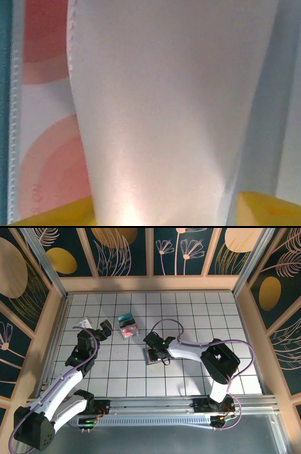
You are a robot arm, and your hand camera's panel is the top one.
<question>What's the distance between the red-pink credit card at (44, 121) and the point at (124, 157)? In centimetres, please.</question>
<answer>around 3.3 centimetres</answer>
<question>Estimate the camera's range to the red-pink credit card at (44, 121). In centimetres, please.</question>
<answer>around 10.5 centimetres</answer>
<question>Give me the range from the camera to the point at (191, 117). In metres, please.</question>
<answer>around 0.086 metres</answer>
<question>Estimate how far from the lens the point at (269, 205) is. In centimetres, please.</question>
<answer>around 8.3 centimetres</answer>
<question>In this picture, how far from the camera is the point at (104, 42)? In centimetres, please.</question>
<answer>around 7.8 centimetres</answer>
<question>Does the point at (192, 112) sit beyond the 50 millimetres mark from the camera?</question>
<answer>yes</answer>
